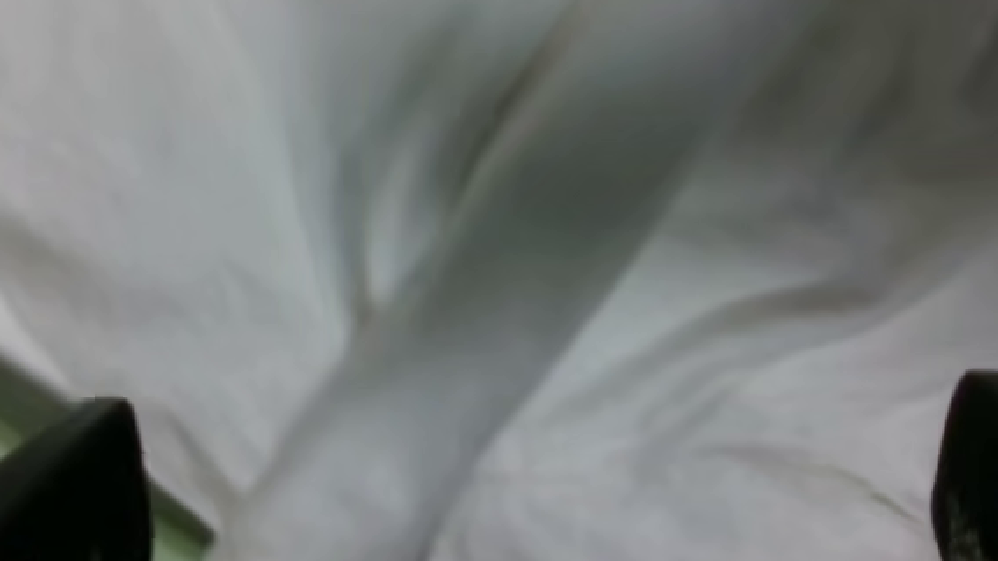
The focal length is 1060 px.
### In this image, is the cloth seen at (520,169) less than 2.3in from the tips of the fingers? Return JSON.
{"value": false}

